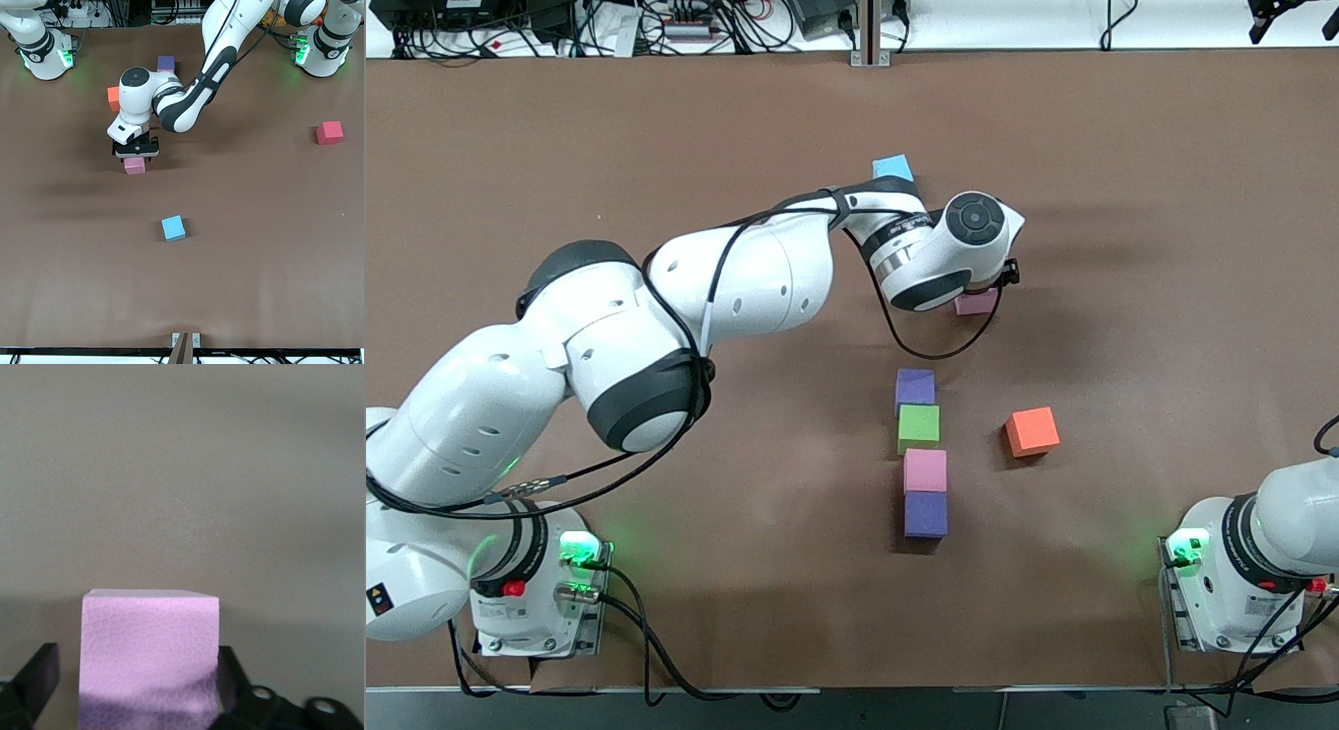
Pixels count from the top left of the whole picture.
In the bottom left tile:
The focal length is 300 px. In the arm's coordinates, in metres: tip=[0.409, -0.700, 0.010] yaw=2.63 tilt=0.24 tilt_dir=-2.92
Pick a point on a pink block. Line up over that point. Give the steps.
Pink block: at (150, 658)
Spot straight below the gripper: (137, 662)
Error right in the picture ≈ 0.001 m
Error up in the picture ≈ 0.013 m
Picture right, in the arm's axes = (cos(yaw), sin(yaw)) = (cos(2.63), sin(2.63)) = (-0.872, 0.490)
Picture up, in the arm's axes = (-sin(yaw), cos(yaw)) = (-0.490, -0.872)
Move = error right × picture right + error up × picture up = 0.001 × (-0.872, 0.490) + 0.013 × (-0.490, -0.872) = (-0.007, -0.011) m
New position = tip + move = (0.409, -0.700) + (-0.007, -0.011) = (0.402, -0.711) m
Distance to move = √((-0.007)² + (-0.011)²) = 0.013 m
Lined up before the move (within 0.02 m)? 0.013 < 0.02, so yes
